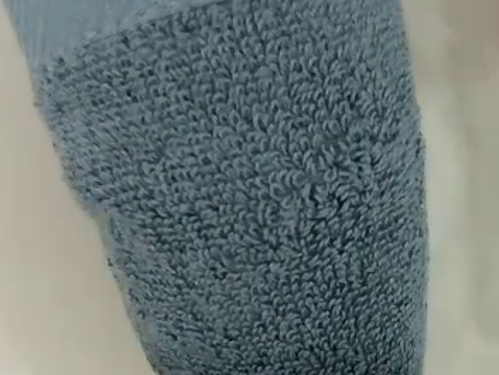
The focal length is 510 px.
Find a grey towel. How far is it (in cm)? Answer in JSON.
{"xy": [212, 43], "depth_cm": 7.5}
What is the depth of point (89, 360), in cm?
17.0
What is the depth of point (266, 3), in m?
0.075
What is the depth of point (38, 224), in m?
0.149
